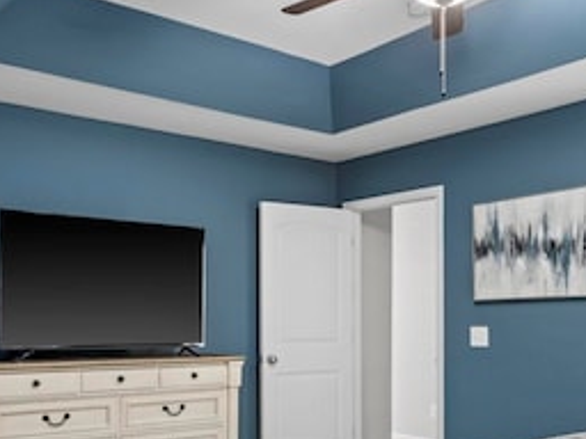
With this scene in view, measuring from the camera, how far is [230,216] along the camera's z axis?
4.95 m

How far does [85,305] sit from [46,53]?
1276 millimetres

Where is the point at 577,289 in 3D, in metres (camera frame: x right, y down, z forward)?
(1.52, 0.39, 4.09)

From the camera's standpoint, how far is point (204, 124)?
179 inches

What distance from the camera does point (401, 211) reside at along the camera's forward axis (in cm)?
714

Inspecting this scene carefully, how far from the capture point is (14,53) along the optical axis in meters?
3.49

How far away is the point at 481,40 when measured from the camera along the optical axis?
3.96m

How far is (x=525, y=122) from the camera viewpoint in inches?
175

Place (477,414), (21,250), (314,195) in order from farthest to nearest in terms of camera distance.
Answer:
(314,195), (477,414), (21,250)

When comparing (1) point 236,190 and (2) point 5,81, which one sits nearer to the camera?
(2) point 5,81

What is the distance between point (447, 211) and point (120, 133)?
2090 millimetres

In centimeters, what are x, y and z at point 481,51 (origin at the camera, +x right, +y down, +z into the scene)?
(94, -82, 396)

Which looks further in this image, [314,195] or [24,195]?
[314,195]

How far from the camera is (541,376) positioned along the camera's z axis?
13.7 feet

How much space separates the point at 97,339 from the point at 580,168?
276 cm

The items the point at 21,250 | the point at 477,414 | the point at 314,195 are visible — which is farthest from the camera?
the point at 314,195

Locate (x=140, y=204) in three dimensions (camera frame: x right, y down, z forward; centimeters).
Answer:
(-94, -8, 452)

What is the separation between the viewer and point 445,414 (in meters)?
4.60

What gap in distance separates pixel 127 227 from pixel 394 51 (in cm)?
181

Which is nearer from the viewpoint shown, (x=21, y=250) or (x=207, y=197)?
(x=21, y=250)

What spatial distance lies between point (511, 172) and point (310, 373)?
1.85 metres

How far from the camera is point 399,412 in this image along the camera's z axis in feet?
22.4

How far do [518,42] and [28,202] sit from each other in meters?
2.68
